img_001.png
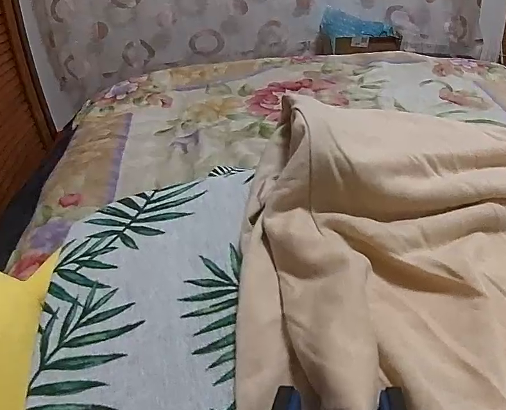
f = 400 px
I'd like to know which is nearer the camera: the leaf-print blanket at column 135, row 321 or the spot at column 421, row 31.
the leaf-print blanket at column 135, row 321

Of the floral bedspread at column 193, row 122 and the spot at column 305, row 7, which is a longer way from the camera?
the spot at column 305, row 7

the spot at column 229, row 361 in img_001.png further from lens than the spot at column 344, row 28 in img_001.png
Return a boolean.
false

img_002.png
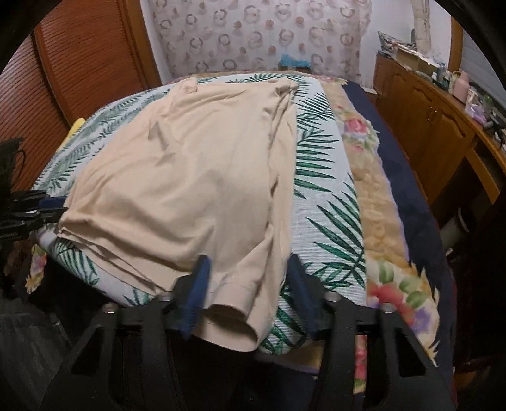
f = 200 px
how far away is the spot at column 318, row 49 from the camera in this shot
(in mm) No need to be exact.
around 1374 mm

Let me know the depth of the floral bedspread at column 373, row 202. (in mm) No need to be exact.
around 458 mm

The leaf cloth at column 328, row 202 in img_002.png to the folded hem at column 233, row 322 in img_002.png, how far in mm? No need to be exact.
around 118 mm

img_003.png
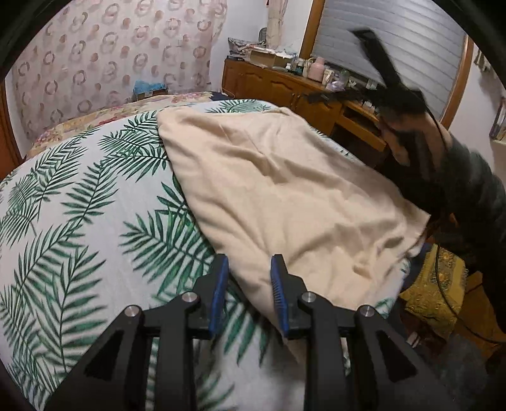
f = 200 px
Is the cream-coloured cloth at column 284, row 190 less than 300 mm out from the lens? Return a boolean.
true

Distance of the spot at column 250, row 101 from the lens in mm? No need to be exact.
around 428 mm

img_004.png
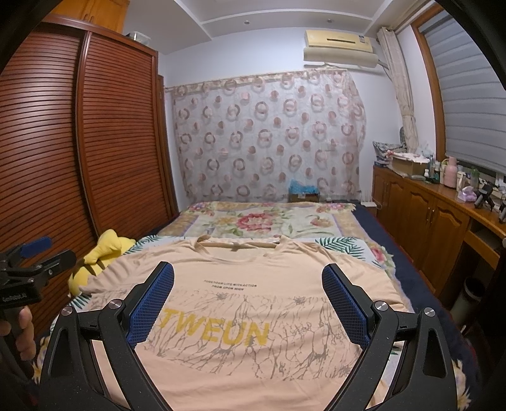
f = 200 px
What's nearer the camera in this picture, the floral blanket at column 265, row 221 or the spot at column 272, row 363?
the spot at column 272, row 363

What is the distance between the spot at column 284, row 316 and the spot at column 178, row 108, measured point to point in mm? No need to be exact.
around 2523 mm

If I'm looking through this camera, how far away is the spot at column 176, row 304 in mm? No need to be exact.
around 316 mm

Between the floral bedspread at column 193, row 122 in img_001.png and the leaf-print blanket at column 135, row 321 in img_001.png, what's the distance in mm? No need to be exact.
around 834 mm

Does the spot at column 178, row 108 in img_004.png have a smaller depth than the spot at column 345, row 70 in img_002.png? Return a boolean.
false

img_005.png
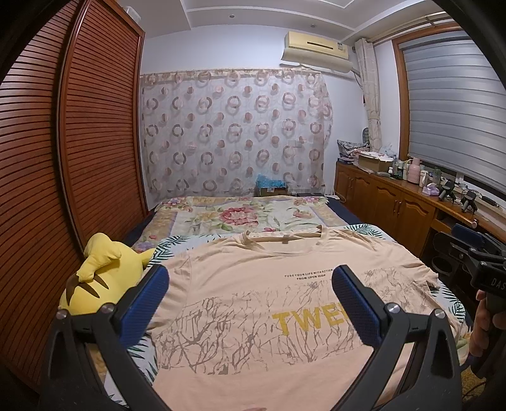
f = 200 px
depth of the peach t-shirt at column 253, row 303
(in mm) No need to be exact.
around 307 mm

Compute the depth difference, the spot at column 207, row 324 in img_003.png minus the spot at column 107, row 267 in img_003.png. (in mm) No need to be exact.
around -54 mm

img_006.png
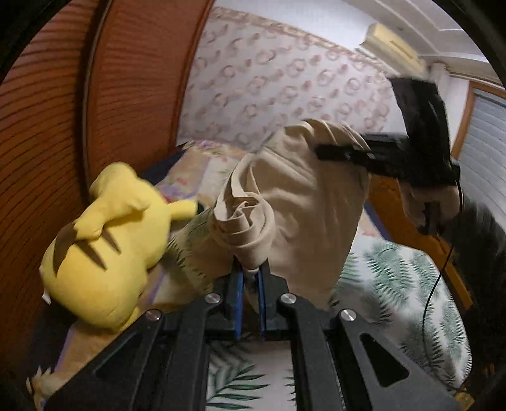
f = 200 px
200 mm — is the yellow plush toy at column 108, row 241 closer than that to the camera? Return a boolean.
false

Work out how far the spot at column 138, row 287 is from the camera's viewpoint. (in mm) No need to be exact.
around 305 mm

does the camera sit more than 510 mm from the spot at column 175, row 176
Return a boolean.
true

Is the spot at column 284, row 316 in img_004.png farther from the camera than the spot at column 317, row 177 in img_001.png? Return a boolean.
true

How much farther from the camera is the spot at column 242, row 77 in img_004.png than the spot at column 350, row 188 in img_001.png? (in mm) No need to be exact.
1717 mm

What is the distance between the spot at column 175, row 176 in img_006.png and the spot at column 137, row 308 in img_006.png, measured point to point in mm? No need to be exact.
around 554 mm

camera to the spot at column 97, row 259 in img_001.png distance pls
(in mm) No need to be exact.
around 192 mm

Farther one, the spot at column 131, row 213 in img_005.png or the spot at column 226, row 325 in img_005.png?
the spot at column 131, row 213 in img_005.png

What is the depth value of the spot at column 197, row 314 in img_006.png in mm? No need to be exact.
around 67 mm

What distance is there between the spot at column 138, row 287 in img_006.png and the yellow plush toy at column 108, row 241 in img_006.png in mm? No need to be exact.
around 105 mm

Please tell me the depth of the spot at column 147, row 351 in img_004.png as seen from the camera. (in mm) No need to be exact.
around 206 mm

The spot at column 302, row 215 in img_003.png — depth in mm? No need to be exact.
around 171 mm

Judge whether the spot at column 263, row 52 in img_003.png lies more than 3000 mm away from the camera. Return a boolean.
false

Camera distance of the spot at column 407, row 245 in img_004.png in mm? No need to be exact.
around 1233 mm

